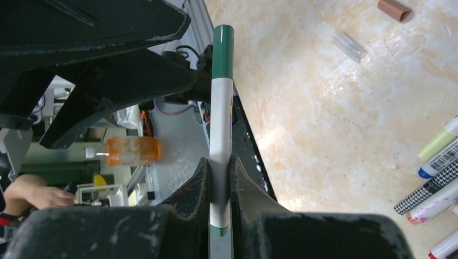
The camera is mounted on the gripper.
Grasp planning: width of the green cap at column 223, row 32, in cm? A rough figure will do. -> 1 centimeter
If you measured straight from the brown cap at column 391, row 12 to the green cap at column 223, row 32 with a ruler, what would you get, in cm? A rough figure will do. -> 21 centimeters
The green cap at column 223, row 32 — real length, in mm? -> 30 millimeters
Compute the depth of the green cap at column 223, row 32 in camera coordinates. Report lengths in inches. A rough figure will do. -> 5 inches
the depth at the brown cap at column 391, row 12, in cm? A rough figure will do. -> 23 centimeters
